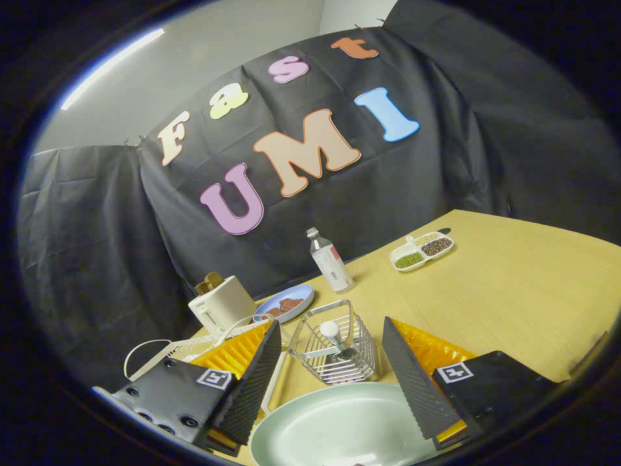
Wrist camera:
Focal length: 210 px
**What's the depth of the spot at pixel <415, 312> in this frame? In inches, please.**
about 10.7 in

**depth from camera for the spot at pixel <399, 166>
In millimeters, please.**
about 666 mm

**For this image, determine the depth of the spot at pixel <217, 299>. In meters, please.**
about 0.497 m

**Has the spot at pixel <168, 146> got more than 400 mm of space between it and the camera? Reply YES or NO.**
YES

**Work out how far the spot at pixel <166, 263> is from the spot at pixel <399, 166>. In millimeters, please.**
about 1129 mm

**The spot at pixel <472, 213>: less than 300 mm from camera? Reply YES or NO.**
NO

